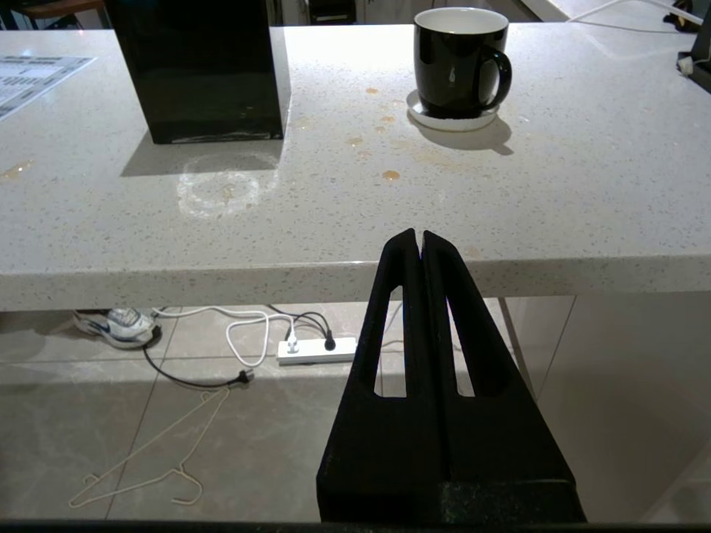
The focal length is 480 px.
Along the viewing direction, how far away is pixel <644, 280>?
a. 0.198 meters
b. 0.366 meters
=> b
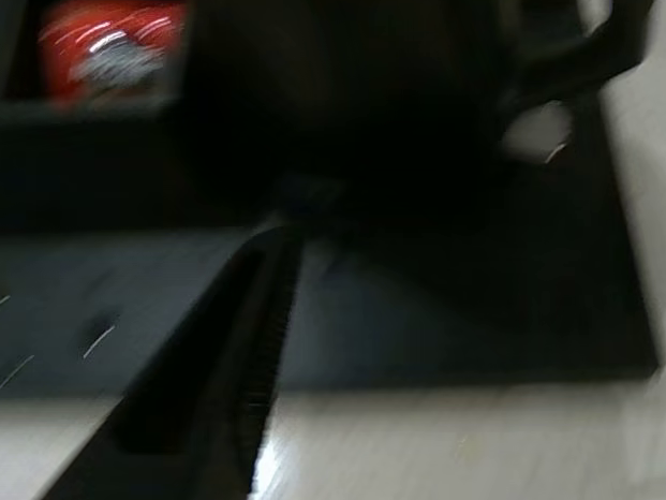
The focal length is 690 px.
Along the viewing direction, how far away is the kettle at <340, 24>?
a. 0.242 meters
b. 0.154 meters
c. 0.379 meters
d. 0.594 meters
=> a
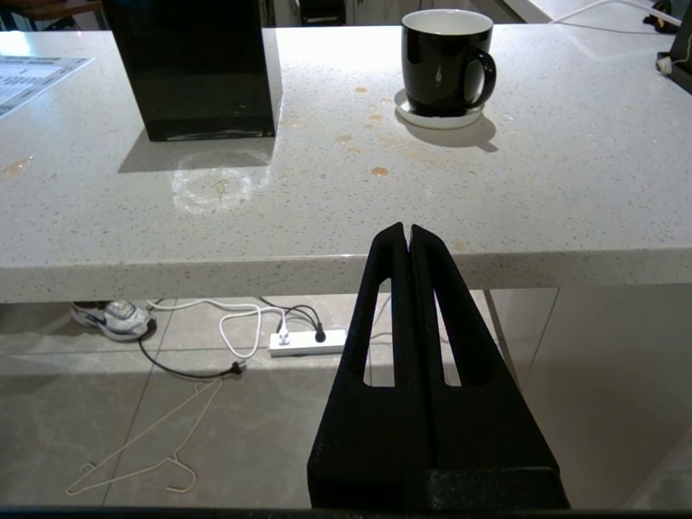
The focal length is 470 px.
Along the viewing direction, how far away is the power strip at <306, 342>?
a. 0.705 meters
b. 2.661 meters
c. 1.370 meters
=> c
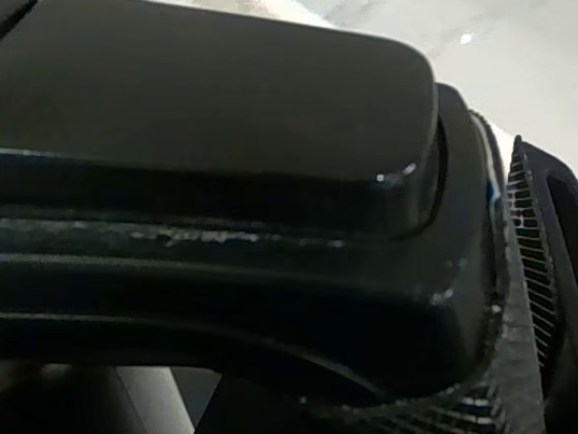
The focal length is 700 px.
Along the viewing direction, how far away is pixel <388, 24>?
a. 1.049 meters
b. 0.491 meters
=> b
